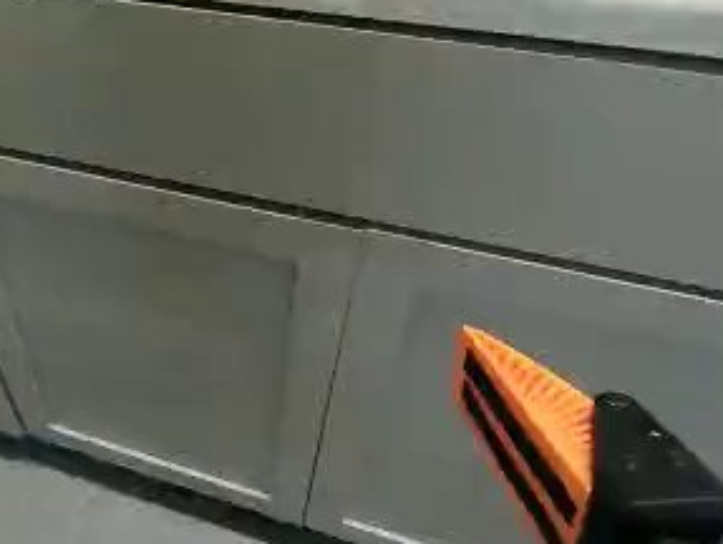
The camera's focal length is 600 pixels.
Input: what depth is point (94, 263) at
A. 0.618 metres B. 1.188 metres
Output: A
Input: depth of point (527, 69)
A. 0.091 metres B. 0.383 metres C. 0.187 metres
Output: B
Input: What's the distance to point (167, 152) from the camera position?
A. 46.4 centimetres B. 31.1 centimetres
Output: A
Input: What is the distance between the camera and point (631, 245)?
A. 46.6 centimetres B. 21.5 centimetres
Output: A
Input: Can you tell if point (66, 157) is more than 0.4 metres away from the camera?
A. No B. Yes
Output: B
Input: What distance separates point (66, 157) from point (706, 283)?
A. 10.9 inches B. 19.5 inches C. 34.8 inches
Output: B
